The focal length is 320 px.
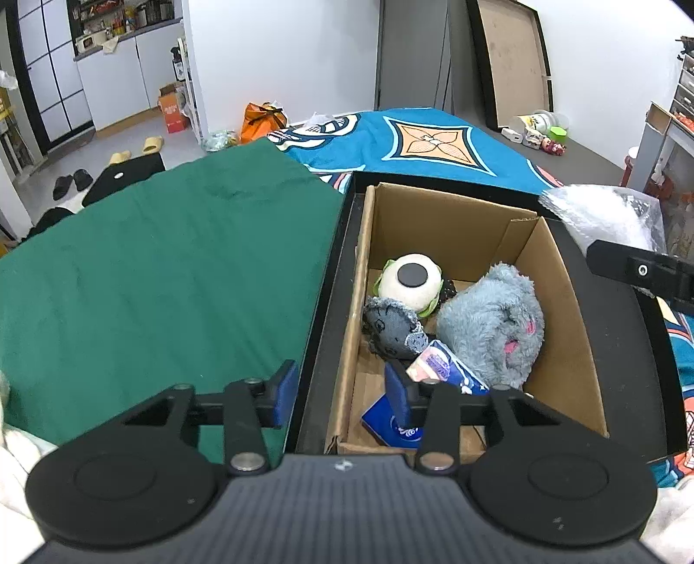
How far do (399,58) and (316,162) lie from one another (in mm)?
1241

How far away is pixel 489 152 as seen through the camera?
0.510m

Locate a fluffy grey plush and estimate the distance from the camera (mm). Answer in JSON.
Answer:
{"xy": [490, 321], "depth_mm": 203}

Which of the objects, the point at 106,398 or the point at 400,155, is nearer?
the point at 106,398

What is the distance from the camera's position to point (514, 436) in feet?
0.206

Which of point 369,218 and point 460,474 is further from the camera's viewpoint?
point 369,218

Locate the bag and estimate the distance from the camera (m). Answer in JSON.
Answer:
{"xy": [603, 215], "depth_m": 0.123}

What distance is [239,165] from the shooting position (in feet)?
1.579

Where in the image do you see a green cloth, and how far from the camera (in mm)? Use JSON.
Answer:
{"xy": [152, 260], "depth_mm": 348}

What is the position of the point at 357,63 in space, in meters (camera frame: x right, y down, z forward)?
(0.079, -1.142, 1.348)

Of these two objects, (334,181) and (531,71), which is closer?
(334,181)

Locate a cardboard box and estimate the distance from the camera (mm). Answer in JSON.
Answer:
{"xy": [564, 304], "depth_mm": 190}

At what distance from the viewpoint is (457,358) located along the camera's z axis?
202mm

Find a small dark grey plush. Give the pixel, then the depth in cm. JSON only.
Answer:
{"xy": [391, 328], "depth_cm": 22.3}

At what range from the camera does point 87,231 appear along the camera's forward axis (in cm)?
39.0

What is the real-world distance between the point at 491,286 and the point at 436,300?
0.149 feet

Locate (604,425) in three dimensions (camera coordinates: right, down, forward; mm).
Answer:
(143, 74, 120)

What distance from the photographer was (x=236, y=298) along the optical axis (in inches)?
12.25

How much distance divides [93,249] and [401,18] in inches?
60.55

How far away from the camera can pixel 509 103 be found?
0.665 metres

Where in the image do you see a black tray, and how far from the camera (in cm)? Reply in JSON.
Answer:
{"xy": [330, 278], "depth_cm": 29.7}

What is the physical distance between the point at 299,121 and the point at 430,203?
1411 mm

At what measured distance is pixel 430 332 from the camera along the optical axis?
0.861 feet
